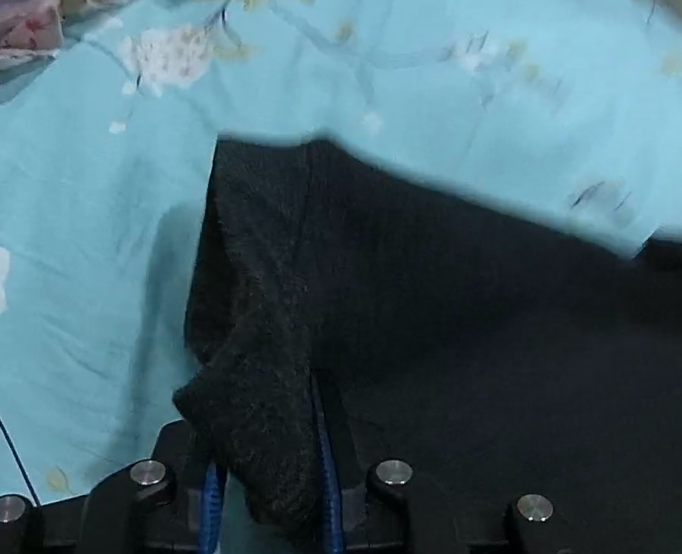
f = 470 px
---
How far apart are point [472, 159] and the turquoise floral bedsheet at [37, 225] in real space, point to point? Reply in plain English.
Close to 22.5 cm.

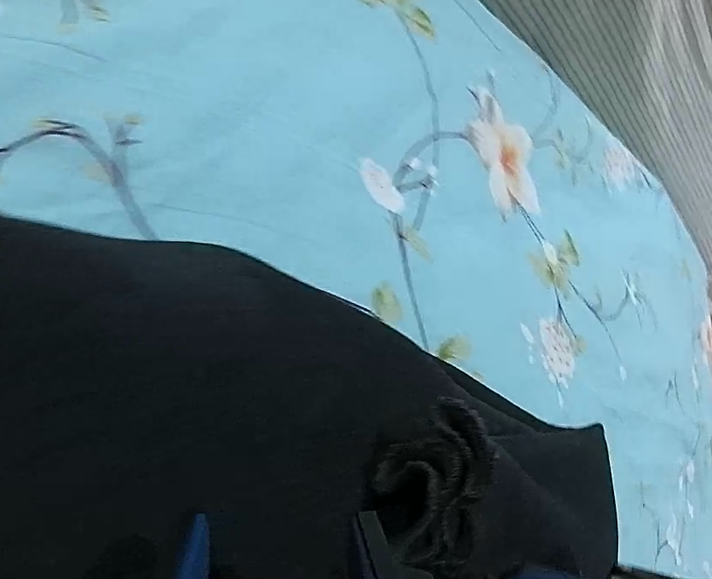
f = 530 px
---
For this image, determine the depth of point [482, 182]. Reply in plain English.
It's roughly 34.4 cm from the lens.

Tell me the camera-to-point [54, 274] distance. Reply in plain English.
14.3 cm or so.

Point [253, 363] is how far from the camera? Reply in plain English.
Around 17.3 cm.

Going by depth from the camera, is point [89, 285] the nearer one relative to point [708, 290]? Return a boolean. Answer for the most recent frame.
true

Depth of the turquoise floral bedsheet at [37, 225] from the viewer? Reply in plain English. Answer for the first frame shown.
I'd say 16.9 cm.

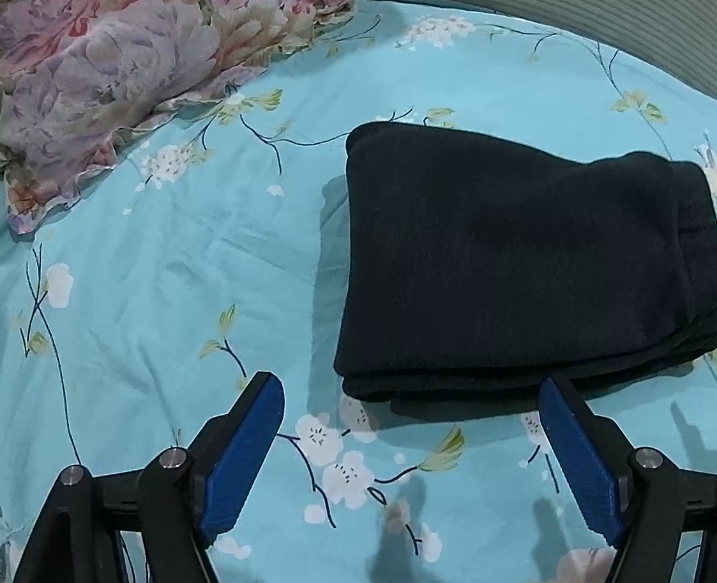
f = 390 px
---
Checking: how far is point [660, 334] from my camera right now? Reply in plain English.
It's roughly 17.1 cm from the lens.

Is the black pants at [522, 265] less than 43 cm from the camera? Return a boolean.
true

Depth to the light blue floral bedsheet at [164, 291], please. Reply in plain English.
The camera is 24.8 cm from the light blue floral bedsheet at [164, 291].

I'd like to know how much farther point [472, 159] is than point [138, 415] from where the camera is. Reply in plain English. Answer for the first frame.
I'd say 10.0 cm.

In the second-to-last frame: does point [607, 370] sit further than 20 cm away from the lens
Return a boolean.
true

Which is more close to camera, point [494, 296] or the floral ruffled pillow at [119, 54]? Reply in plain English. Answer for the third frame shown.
It's point [494, 296].

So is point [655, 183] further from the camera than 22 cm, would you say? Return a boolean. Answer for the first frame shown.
true

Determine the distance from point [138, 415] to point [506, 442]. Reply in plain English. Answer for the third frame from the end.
Around 13.3 cm, point to point.

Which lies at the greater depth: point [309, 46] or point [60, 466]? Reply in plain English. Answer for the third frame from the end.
I think point [309, 46].

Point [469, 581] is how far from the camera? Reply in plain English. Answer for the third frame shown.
Point [469, 581] sits about 15.4 cm away.

